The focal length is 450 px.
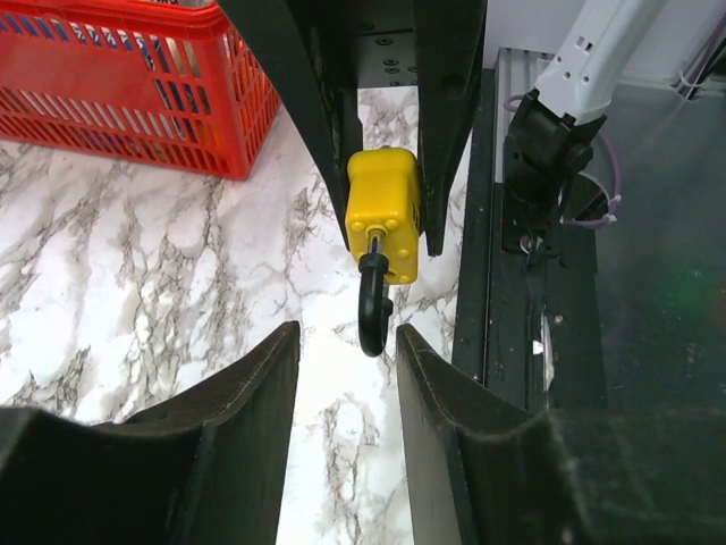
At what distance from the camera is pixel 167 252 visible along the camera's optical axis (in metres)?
0.52

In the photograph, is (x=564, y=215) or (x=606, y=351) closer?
(x=606, y=351)

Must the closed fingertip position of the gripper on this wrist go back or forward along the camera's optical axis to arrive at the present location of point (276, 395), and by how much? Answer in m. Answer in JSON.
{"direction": "back", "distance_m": 0.040}

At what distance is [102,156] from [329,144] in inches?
21.72

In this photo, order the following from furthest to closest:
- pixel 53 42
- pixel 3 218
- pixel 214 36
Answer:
pixel 3 218 > pixel 53 42 > pixel 214 36

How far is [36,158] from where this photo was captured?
590 millimetres

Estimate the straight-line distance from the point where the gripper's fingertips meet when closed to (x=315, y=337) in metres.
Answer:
0.33

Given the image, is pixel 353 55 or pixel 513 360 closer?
pixel 353 55

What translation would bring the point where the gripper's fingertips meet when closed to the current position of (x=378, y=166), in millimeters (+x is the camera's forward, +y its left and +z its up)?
(21, -11, 61)

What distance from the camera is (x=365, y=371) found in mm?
458

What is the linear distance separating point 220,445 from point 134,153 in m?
0.60

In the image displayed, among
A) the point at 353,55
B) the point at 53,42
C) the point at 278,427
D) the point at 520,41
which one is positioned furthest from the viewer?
the point at 520,41

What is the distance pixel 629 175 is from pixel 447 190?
0.54m

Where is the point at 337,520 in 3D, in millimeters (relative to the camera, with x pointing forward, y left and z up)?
(389, 25, -214)

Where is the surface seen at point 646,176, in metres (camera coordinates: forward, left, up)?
(0.602, -0.383, 0.139)

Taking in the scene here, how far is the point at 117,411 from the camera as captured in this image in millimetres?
429

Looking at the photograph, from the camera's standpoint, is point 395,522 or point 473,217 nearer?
point 395,522

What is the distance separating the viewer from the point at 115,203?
0.56 m

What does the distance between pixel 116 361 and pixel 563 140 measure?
50.8 cm

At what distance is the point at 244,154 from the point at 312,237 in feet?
0.42

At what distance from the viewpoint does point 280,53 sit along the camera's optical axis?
142 millimetres

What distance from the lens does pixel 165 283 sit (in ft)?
1.64

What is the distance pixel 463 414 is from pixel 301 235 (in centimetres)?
47.9

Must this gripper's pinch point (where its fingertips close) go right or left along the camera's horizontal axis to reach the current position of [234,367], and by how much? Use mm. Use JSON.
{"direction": "left", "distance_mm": 25}

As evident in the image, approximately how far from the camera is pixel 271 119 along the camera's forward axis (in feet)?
2.03

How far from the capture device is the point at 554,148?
0.46 metres

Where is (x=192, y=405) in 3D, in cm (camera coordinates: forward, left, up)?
(8.1, 3.2, -2.4)
